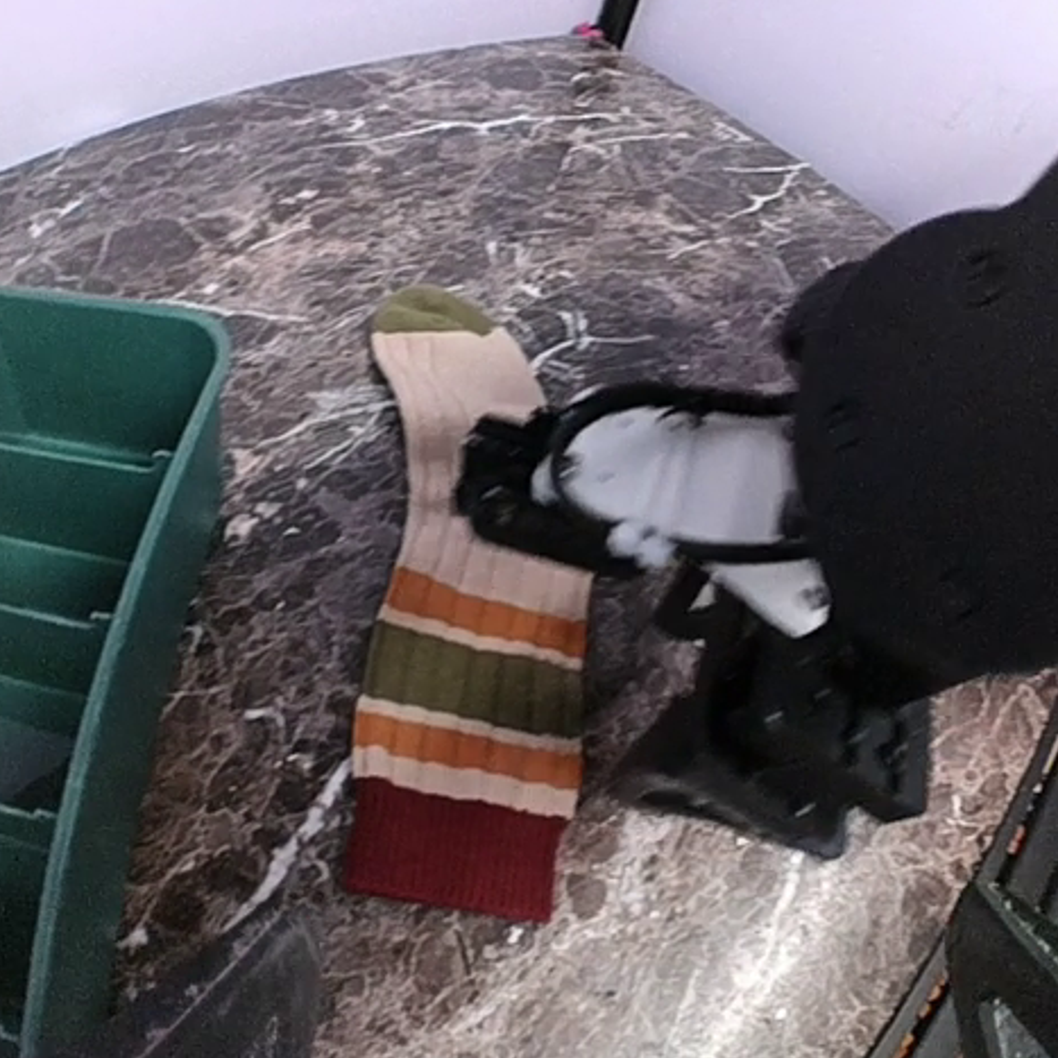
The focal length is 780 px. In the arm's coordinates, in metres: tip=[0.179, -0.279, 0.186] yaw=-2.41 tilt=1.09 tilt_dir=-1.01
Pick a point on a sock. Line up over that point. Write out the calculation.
Sock: pixel (467, 714)
Where the gripper would land: (467, 1001)
Offset right in the picture ≈ -0.008 m
Offset up in the picture ≈ 0.105 m
Picture right, in the arm's axes = (cos(yaw), sin(yaw)) = (cos(-2.41), sin(-2.41)) = (-0.744, -0.668)
Picture up, in the arm's axes = (-sin(yaw), cos(yaw)) = (0.668, -0.744)
Move = offset right · picture right + offset up · picture up = -0.008 · (-0.744, -0.668) + 0.105 · (0.668, -0.744) = (0.076, -0.073) m
New position = tip + move = (0.179, -0.279) + (0.076, -0.073) = (0.255, -0.352) m
Length of the move = √(0.076² + (-0.073)²) = 0.105 m
Lined up before the move (within 0.02 m)? 0.105 ≥ 0.02, so no
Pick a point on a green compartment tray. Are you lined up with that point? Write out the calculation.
Green compartment tray: pixel (64, 411)
Where the gripper would land: (467, 1001)
Offset right in the picture ≈ -0.206 m
Offset up in the picture ≈ 0.199 m
Picture right, in the arm's axes = (cos(yaw), sin(yaw)) = (cos(-2.41), sin(-2.41)) = (-0.744, -0.668)
Picture up, in the arm's axes = (-sin(yaw), cos(yaw)) = (0.668, -0.744)
Move = offset right · picture right + offset up · picture up = -0.206 · (-0.744, -0.668) + 0.199 · (0.668, -0.744) = (0.286, -0.010) m
New position = tip + move = (0.179, -0.279) + (0.286, -0.010) = (0.465, -0.289) m
Length of the move = √(0.286² + (-0.010)²) = 0.286 m
Lined up (within 0.02 m)? 0.286 ≥ 0.02, so no
